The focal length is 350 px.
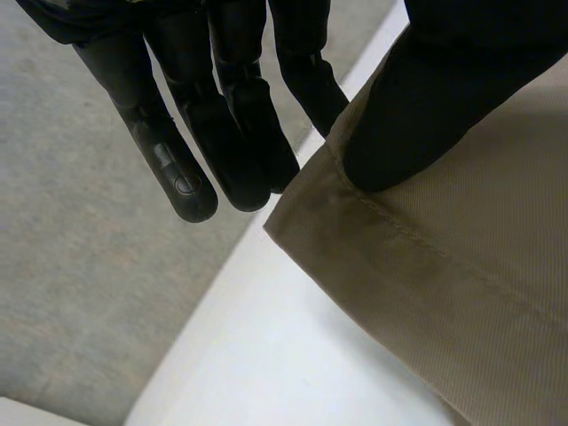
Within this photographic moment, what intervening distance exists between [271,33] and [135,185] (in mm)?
349

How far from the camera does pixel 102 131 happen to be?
20.95 inches

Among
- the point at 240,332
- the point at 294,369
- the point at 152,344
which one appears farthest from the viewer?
the point at 152,344

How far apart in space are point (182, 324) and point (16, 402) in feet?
0.838

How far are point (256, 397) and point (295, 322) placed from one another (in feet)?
0.228

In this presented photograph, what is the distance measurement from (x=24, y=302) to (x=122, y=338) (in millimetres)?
154

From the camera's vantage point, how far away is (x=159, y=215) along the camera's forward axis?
572 mm

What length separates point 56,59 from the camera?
503 millimetres

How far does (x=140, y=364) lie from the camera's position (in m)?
0.586

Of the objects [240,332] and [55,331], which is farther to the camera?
[55,331]

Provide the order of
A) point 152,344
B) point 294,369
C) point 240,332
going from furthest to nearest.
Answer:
point 152,344
point 240,332
point 294,369

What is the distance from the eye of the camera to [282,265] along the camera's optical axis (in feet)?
1.325

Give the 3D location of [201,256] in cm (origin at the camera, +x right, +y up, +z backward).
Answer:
(-14.5, -7.1, -60.2)

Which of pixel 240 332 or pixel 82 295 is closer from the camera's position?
pixel 240 332

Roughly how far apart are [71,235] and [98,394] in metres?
0.267

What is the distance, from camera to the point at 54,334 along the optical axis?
538 mm

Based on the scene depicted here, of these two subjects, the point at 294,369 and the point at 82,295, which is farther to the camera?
the point at 82,295

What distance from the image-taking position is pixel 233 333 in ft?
1.341

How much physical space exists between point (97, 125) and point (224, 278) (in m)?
0.308

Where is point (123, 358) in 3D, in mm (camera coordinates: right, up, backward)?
(-268, -238, -576)

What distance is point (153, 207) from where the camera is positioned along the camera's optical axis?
1.865ft

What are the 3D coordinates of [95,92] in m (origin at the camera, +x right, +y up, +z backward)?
(-0.287, 0.187, -0.524)

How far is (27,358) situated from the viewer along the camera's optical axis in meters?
0.528
